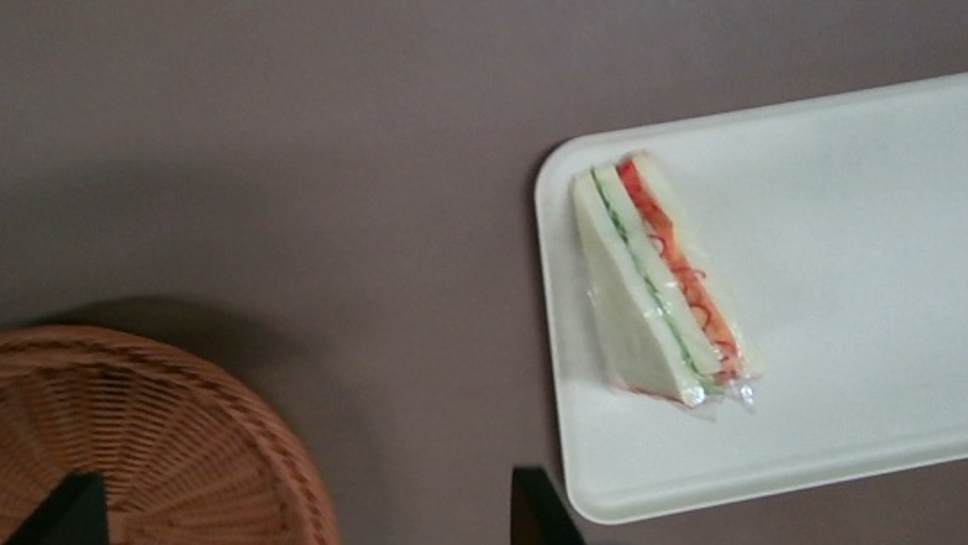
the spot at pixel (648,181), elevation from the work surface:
0.8 inches
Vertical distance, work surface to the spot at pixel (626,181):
0.7 inches
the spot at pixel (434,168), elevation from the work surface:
0.0 inches
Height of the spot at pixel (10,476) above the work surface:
0.6 inches
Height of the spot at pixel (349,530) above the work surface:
0.0 inches
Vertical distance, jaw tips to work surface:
10.5 inches
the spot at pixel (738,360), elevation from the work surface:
4.1 inches
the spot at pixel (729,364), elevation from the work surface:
4.1 inches
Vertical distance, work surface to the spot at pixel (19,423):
0.6 inches
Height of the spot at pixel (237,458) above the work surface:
0.6 inches
